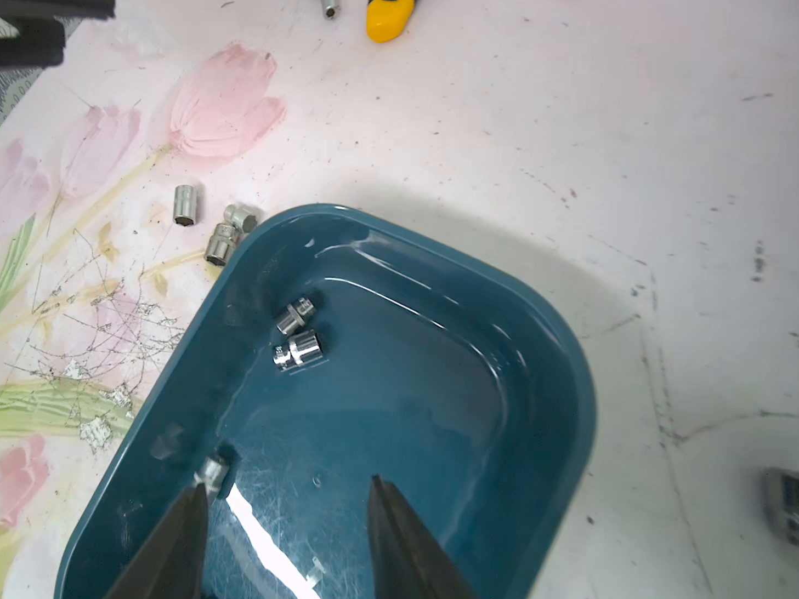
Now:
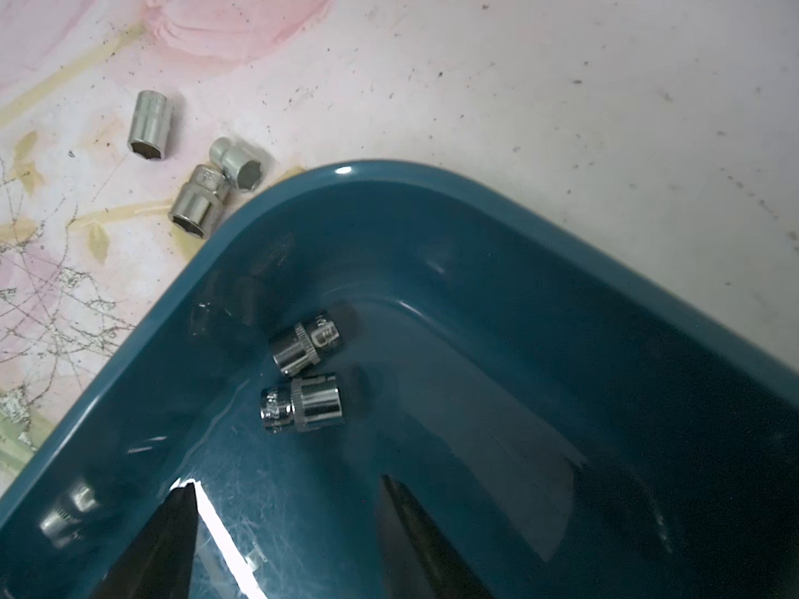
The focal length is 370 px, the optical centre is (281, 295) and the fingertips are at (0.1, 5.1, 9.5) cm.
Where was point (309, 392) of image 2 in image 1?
[300, 343]
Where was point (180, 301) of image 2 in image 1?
[210, 307]
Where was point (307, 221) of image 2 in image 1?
[282, 245]
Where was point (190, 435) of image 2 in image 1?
[232, 384]
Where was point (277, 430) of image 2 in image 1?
[285, 368]
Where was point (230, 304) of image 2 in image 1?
[247, 301]
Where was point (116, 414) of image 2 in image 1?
[183, 381]
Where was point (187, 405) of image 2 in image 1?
[228, 366]
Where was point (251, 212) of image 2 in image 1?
[243, 247]
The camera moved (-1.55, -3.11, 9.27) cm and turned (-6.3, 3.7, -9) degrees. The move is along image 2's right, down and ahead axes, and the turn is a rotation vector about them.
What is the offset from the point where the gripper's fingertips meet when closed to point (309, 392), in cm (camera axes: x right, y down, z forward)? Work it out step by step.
Same point in image 1: (300, 343)
Lens distortion: small
With the camera's turn undone = (300, 343) rotated by (6.3, -3.7, 9) degrees = (272, 303)
Shift in y = 303 - 392 = -89 px
Pixels from centre = 303 - 295 = 8 px
Depth = (focal length * move down - pixels from centre * move ahead) / shift = (370 * (-3.11) - 8 * 9.27) / (-89) = (-1150.7 - 74.16) / (-89) = -1224.86 / (-89) = 13.8 cm
Right of the camera ~ 1.0 cm
Down from the camera ~ 3.3 cm
From the fingertips = (right, down, depth) - fingertips = (1.0, 3.3, 13.8) - (0.1, 5.1, 9.5) = (0.9, -1.8, 4.3) cm
Between the fingers? no
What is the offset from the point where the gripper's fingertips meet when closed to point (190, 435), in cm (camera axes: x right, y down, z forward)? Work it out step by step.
Same point in image 1: (232, 384)
Lens distortion: small
With the camera's turn undone = (232, 384) rotated by (6.3, -3.7, 9) degrees = (199, 332)
Shift in y = 332 - 435 = -103 px
Pixels from centre = 332 - 295 = 37 px
Depth = (focal length * move down - pixels from centre * move ahead) / shift = (370 * (-3.11) - 37 * 9.27) / (-103) = (-1150.7 - 342.99) / (-103) = -1493.69 / (-103) = 14.5 cm
Right of the camera ~ -3.6 cm
Down from the camera ~ 5.1 cm
From the fingertips = (right, down, depth) - fingertips = (-3.6, 5.1, 14.5) - (0.1, 5.1, 9.5) = (-3.7, 0.0, 5.0) cm
Between the fingers? no
